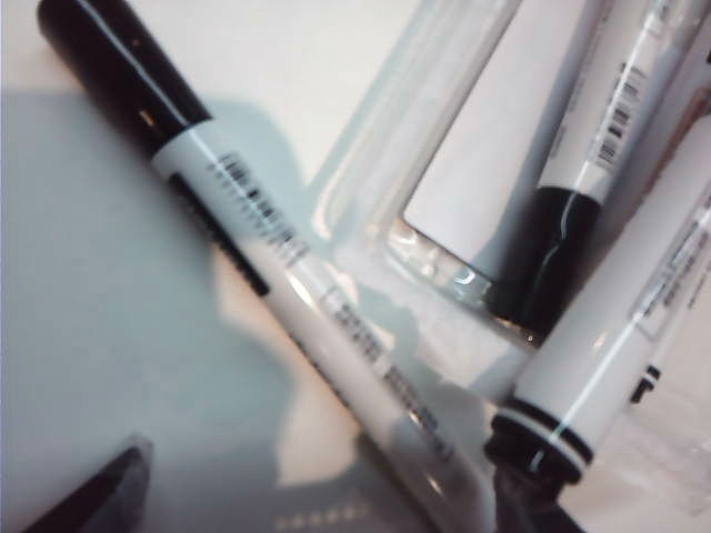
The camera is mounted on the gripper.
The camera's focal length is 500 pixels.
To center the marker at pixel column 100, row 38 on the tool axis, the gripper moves 3.6 cm left and 7.2 cm up.
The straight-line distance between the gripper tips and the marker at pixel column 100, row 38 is 8.5 cm.
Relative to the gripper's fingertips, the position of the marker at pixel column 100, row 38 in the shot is higher.
